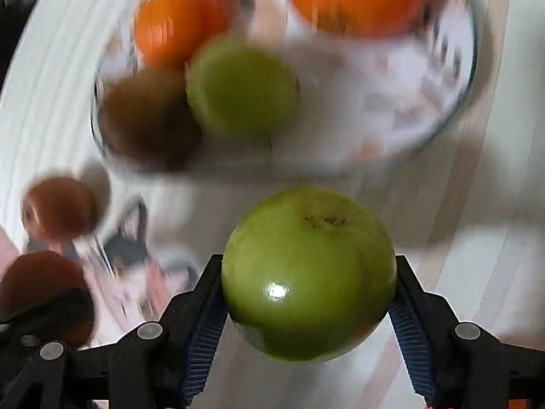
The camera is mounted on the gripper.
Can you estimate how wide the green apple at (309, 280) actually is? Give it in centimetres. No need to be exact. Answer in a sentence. From the image, the width of the green apple at (309, 280) is estimated at 5 cm.
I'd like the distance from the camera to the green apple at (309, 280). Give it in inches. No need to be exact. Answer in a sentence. Seen from the camera, the green apple at (309, 280) lies at a depth of 3 in.
